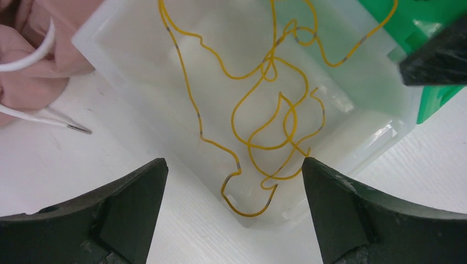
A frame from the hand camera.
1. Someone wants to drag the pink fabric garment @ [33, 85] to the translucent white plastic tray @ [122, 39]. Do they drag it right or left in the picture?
right
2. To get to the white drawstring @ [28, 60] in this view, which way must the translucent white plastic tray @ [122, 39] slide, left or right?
left
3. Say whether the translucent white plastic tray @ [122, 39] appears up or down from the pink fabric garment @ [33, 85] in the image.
up
